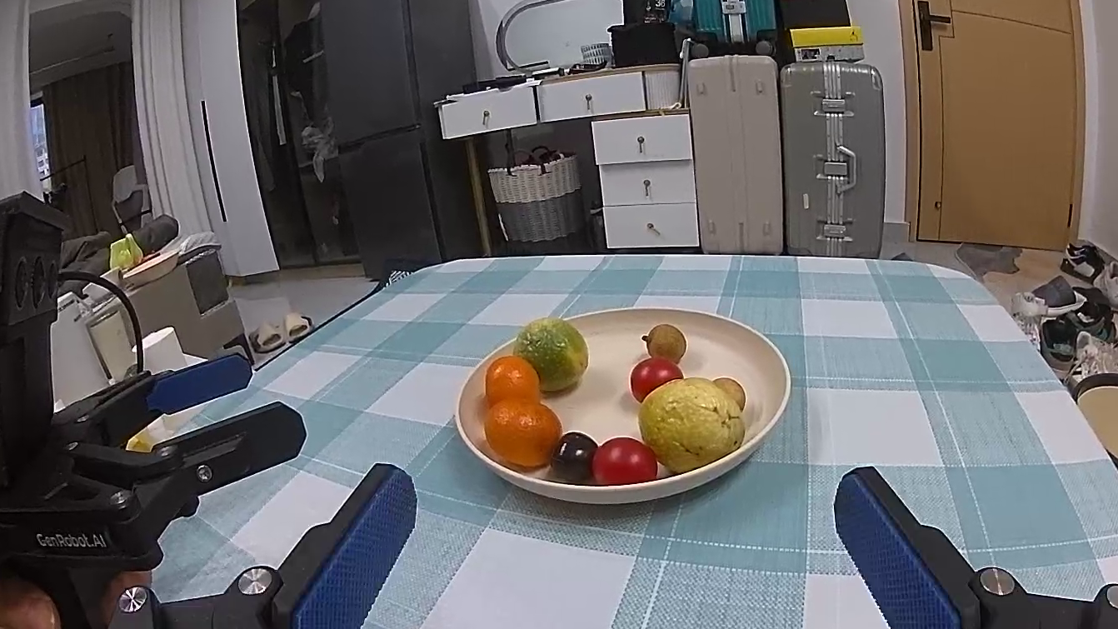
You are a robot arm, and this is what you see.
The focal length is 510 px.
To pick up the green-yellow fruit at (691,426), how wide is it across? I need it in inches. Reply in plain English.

The real-world width of the green-yellow fruit at (691,426) is close to 2.0 inches.

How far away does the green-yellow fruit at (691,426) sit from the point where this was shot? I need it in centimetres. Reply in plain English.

The z-distance from the camera to the green-yellow fruit at (691,426) is 26.6 centimetres.

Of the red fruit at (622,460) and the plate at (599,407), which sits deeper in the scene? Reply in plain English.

Of the red fruit at (622,460) and the plate at (599,407), the more distant from the viewpoint is the plate.

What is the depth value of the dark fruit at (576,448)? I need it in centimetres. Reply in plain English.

The depth of the dark fruit at (576,448) is 28.8 centimetres.

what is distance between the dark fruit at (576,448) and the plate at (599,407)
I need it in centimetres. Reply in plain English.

The direct distance between the dark fruit at (576,448) and the plate at (599,407) works out to 8.1 centimetres.

